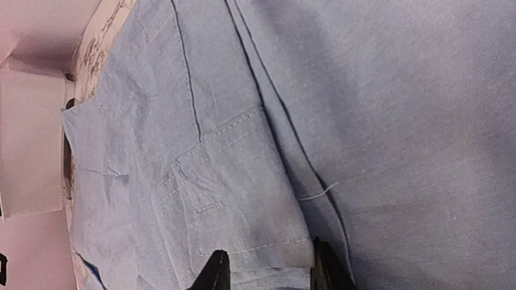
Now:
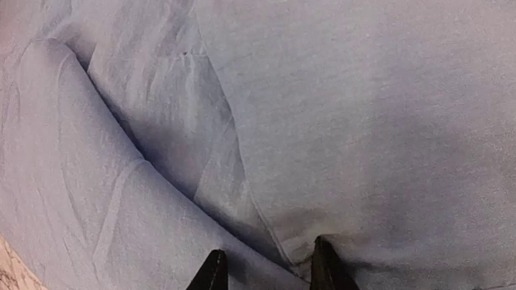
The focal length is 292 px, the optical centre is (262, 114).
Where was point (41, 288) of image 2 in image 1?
out of view
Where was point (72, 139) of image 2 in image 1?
out of view
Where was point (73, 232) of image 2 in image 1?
out of view
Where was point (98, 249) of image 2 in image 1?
out of view
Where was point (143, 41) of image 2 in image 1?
out of view
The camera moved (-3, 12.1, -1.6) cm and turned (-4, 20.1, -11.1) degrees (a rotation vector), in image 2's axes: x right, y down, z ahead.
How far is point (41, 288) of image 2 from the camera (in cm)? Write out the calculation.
Same point in image 1: out of view, so can't triangulate
Depth by eye ≈ 18.7 cm
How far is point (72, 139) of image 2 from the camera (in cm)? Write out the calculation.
Same point in image 1: out of view, so can't triangulate
Depth by eye ≈ 14.0 cm
